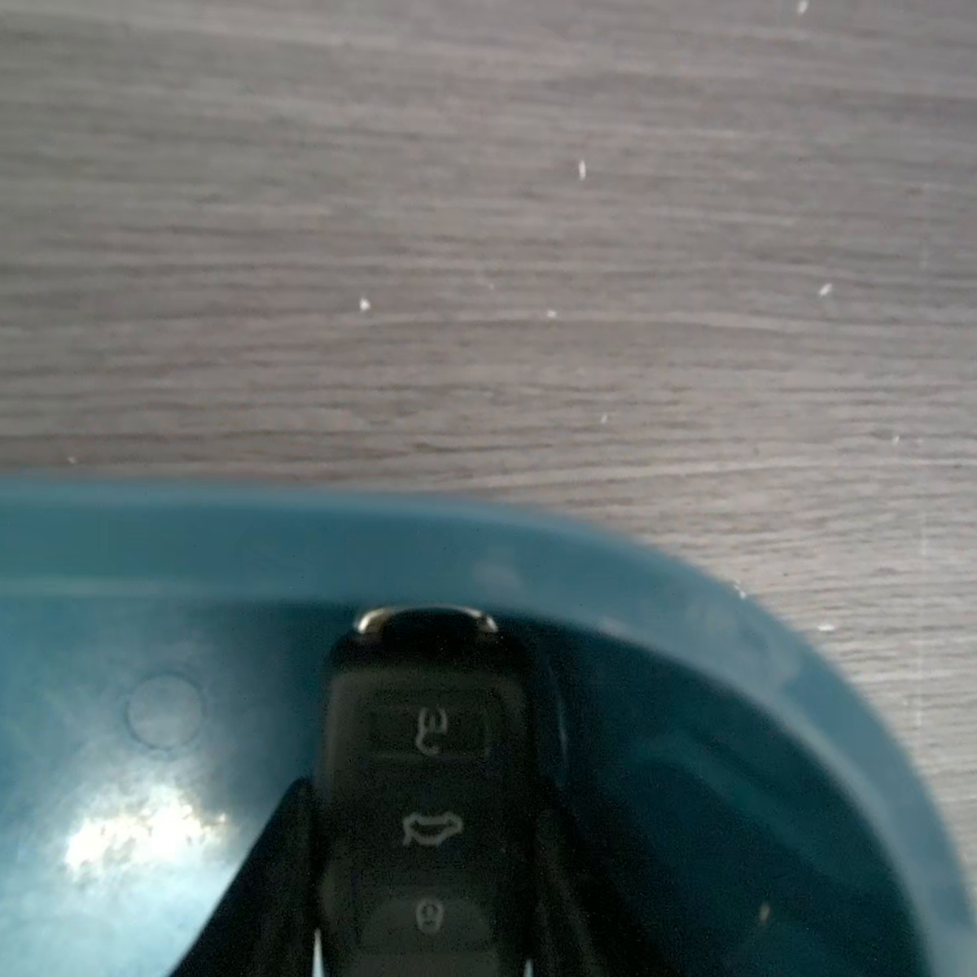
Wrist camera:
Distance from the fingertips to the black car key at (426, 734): 2.6 cm.
